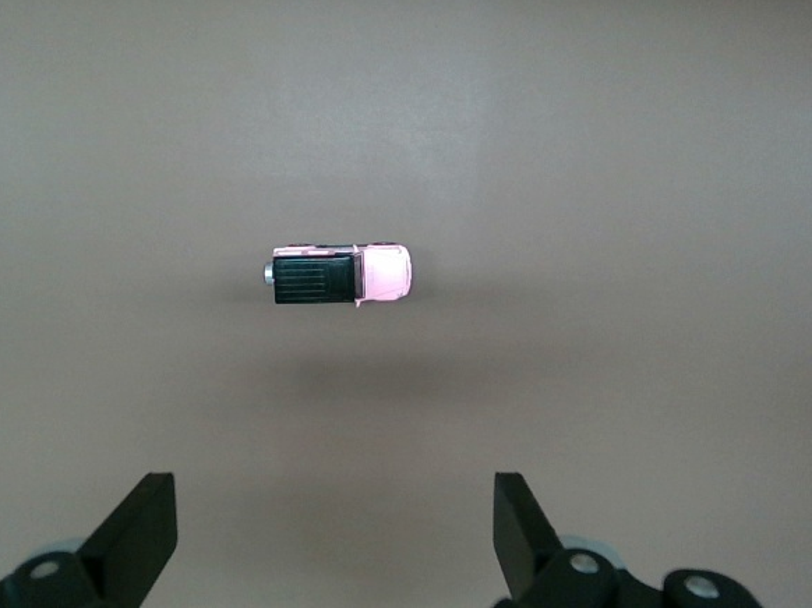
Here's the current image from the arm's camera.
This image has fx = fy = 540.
**Question:** Does the hand have to go higher or lower in its camera image to point at the jeep near (339,275)?
**Answer:** To line up on the jeep near (339,275), the camera view shows the gripper should go up.

**Question:** What is the depth gap between the gripper fingertips and the jeep near (339,275), along the approach direction only?
**Answer:** For the fingertips to be even with the jeep near (339,275), the arm must advance 249 mm.

